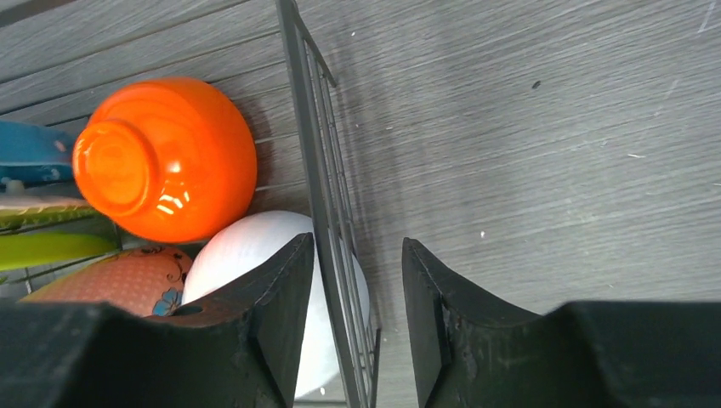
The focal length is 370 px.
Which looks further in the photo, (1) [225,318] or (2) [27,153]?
(2) [27,153]

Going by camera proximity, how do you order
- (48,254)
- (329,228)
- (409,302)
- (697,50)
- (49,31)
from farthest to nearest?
(49,31) > (48,254) > (697,50) > (329,228) > (409,302)

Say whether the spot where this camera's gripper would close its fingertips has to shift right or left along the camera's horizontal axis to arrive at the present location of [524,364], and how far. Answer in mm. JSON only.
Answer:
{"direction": "right", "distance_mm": 24}

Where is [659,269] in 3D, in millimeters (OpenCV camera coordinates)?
(174, 38, 214)

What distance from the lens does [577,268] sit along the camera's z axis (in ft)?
0.737

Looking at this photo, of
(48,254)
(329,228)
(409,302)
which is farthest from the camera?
(48,254)

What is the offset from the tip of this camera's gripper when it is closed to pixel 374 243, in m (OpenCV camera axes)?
(0.011, 0.010, 0.105)

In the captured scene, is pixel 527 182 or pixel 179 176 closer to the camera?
pixel 179 176

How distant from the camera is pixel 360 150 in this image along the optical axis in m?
0.247

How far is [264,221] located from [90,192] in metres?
0.098

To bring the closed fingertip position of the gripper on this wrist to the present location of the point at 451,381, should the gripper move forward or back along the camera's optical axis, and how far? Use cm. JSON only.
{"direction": "back", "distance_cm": 7.7}

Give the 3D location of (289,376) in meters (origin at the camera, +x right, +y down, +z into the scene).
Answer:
(-0.022, 0.051, 0.110)

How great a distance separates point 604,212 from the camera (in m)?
0.216

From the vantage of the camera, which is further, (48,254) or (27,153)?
(48,254)

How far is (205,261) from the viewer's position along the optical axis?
0.208 m

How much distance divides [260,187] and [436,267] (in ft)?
0.617

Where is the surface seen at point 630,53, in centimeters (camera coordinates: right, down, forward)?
(14.8, -8.3, 20.1)

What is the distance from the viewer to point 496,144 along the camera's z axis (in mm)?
225

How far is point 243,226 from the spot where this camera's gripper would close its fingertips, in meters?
0.097

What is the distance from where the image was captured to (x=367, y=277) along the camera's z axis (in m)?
0.260

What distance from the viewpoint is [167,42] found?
27.1cm

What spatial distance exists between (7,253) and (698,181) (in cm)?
39.0

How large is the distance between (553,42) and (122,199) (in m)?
0.260

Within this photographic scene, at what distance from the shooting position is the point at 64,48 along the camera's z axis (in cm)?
29.5

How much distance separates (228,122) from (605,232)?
0.236 metres

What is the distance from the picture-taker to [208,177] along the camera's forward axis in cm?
21.2

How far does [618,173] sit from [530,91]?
2.74 inches
